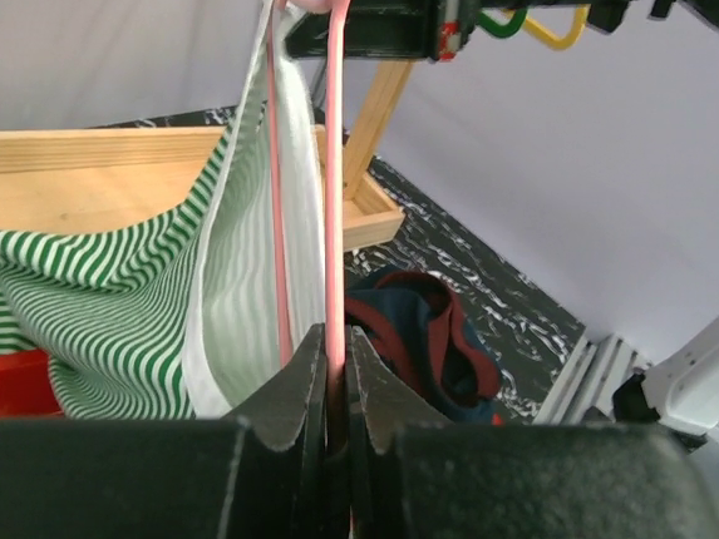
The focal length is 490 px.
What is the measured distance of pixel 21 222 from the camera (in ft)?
1.70

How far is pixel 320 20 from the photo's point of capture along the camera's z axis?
274 millimetres

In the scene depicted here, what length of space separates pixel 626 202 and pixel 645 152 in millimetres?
79

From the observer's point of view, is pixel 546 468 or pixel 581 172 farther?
pixel 581 172

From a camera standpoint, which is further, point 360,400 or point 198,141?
point 198,141

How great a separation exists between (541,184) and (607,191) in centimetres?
10.2

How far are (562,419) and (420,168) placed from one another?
1.678 ft

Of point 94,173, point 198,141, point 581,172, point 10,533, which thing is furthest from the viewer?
point 581,172

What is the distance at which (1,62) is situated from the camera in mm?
537

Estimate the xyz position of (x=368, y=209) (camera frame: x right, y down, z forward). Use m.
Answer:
(0.013, -0.095, 0.783)

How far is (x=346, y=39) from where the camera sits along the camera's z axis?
0.28 metres

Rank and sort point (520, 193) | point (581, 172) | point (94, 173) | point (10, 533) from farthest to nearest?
1. point (520, 193)
2. point (581, 172)
3. point (94, 173)
4. point (10, 533)

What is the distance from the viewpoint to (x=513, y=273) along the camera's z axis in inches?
33.86

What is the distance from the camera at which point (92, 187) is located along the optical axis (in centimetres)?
59.5

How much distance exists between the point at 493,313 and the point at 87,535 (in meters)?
0.76

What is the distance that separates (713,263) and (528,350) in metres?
0.30

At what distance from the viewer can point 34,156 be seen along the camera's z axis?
563 millimetres

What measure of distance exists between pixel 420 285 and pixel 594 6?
26.1cm

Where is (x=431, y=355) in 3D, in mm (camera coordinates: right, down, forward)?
(57, 69, 392)

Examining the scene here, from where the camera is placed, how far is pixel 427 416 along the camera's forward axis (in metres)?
0.08

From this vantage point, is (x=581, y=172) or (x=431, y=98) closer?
(x=581, y=172)

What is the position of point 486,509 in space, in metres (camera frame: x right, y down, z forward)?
(0.009, 0.017, 0.035)

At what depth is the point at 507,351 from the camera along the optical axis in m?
0.71
